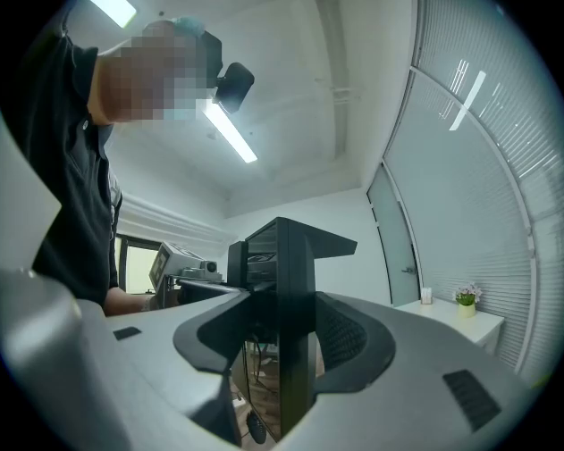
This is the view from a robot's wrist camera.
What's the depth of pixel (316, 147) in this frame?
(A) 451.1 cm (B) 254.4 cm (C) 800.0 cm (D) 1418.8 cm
B
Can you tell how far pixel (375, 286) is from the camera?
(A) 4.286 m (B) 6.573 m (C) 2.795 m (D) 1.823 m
D
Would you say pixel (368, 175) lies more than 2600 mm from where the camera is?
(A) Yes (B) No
B
